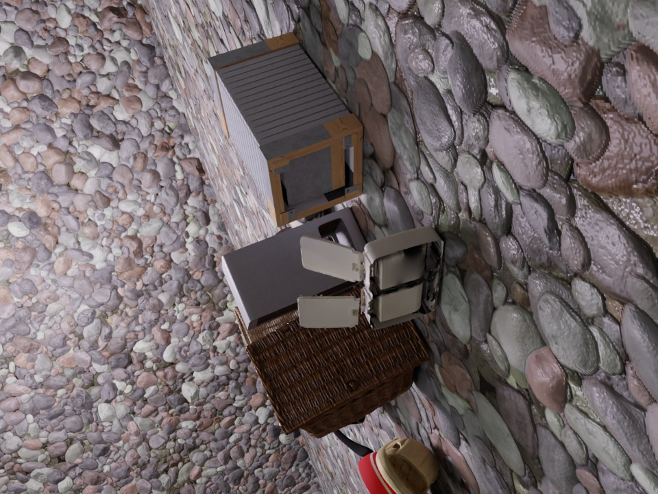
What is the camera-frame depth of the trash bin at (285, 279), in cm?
106.7
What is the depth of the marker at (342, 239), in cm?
118.2
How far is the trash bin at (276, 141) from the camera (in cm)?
96.6
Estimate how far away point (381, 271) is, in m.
0.763
